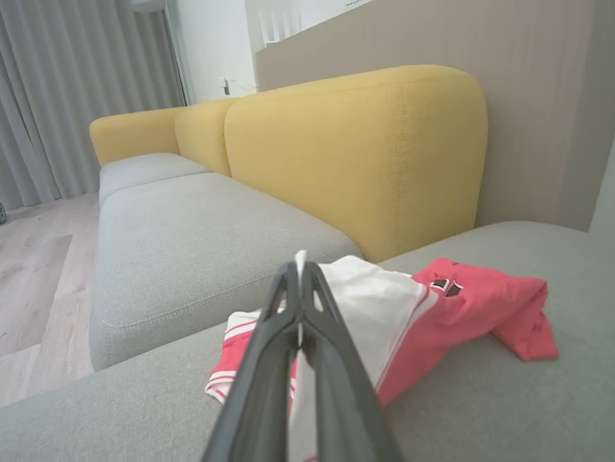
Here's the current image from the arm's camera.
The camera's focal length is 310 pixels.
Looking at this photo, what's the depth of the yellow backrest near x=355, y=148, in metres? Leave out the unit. 0.71
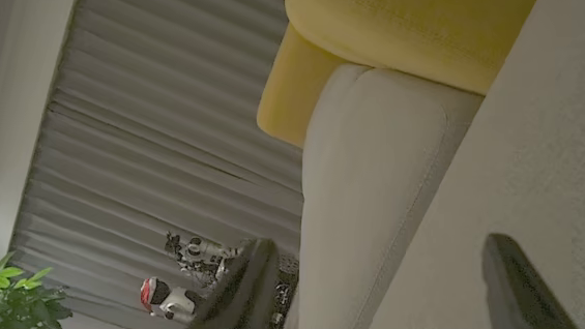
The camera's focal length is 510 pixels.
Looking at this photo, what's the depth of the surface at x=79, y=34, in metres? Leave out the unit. 3.90
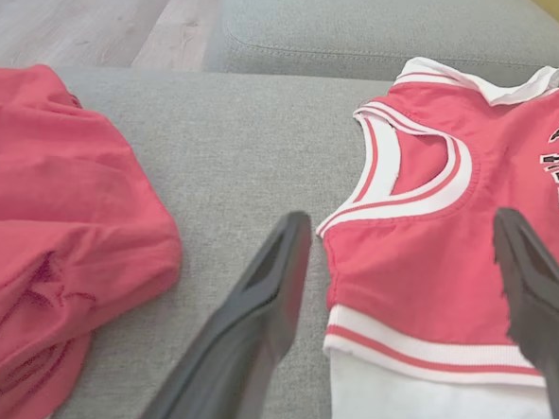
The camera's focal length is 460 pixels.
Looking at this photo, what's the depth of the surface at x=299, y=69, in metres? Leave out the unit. 0.56
